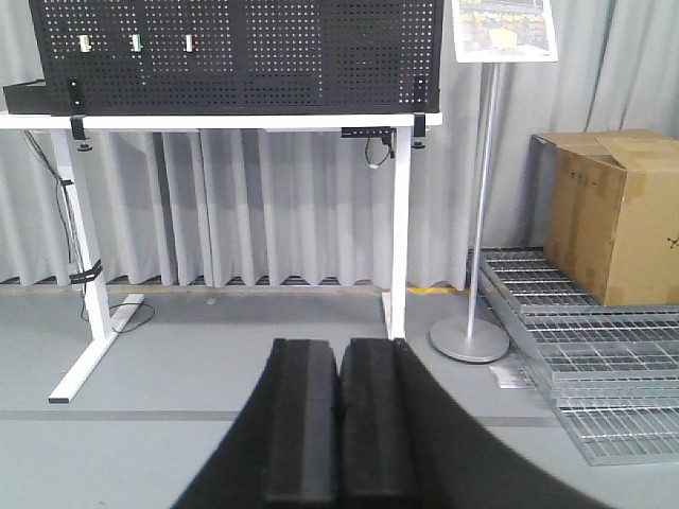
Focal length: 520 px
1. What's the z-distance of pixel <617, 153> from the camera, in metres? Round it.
1.71
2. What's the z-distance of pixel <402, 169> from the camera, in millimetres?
1588
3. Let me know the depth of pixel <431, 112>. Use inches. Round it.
53
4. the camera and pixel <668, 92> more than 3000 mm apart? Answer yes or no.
no
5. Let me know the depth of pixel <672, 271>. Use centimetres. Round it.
167
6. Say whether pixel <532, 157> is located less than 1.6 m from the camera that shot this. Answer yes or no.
no
